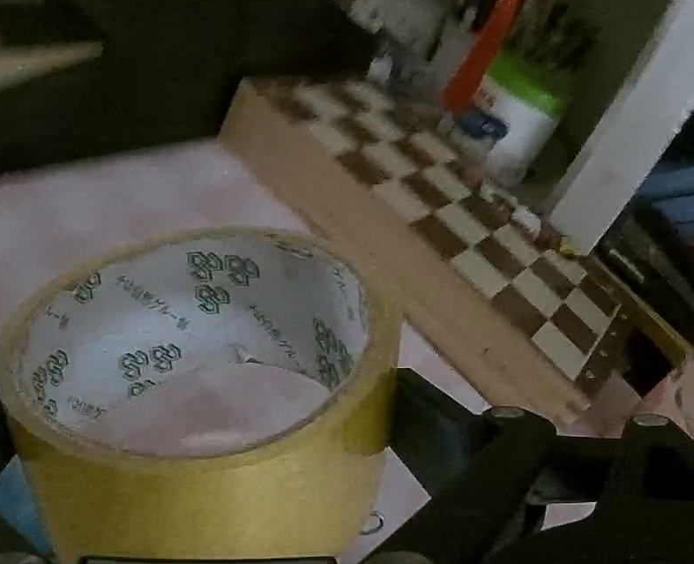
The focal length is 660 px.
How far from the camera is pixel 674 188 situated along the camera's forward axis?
488mm

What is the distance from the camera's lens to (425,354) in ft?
1.212

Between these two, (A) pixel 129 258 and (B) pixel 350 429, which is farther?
(A) pixel 129 258

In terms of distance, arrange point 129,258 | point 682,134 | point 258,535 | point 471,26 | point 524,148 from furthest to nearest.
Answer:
point 471,26
point 524,148
point 682,134
point 129,258
point 258,535

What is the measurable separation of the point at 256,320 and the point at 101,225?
19.7cm

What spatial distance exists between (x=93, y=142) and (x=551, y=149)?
43.1 cm

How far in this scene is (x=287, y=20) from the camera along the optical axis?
0.486m

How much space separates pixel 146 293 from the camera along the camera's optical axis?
14.6 cm

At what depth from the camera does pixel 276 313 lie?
0.514ft

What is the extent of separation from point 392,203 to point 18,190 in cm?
20.7

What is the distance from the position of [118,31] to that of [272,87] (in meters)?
0.116

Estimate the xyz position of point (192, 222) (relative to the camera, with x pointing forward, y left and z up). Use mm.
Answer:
(356, 85, 32)

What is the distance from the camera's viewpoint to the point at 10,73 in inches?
13.83

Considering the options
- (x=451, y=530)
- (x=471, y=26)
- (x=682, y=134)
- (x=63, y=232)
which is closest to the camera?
(x=451, y=530)

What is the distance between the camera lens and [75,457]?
87 millimetres

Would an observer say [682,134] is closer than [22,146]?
No

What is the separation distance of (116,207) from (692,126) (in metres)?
0.439

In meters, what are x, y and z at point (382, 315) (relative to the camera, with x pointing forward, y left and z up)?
(0.122, -0.007, -0.006)

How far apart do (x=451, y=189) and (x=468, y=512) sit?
1.211 ft

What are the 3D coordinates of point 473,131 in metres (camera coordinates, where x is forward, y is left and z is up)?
(0.538, -0.108, 0.122)

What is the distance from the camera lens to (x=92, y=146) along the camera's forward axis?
357 millimetres

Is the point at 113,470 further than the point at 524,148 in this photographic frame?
No

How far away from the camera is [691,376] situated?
32.8cm
